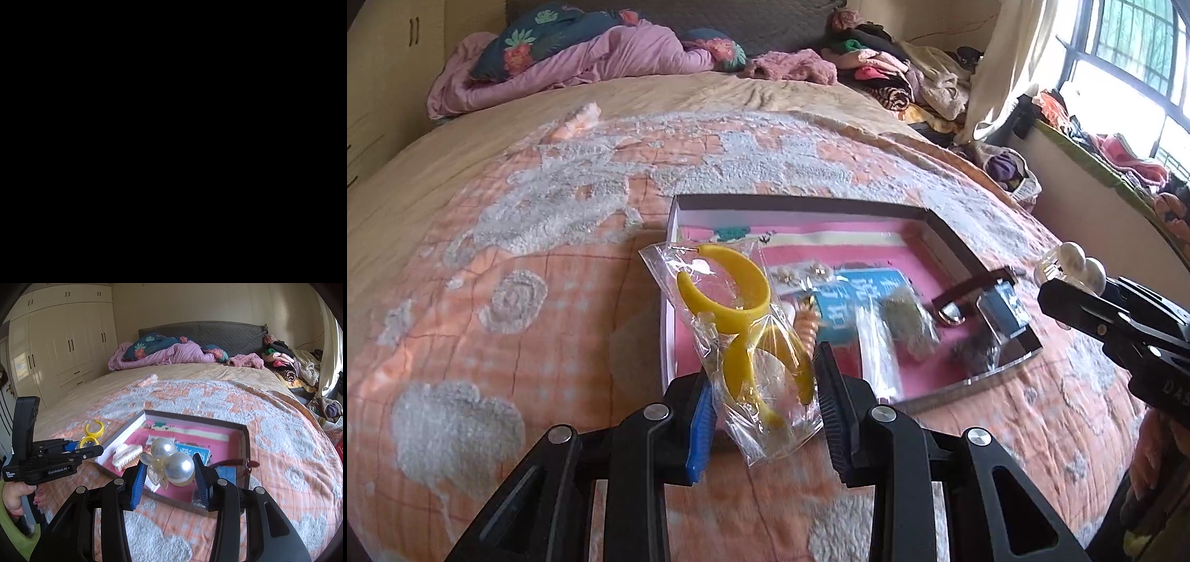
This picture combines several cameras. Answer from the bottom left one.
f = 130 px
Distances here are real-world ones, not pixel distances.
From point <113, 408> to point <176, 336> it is 167.9 cm.
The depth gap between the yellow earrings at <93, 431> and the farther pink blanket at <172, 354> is 113.8 cm.
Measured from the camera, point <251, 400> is 48.5 cm away.
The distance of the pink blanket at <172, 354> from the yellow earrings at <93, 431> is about 140.2 cm.
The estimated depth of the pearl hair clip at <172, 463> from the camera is 9.0 cm.
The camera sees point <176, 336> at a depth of 163.4 cm.
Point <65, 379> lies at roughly 158.9 cm from the camera.
